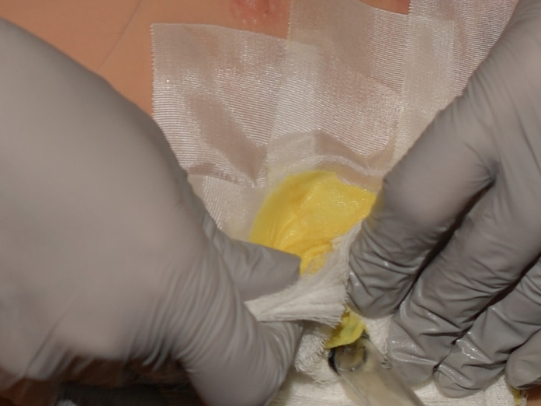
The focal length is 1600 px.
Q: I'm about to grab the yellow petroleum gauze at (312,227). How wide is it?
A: 4.2 centimeters
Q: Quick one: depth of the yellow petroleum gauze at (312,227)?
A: 53.4 centimeters
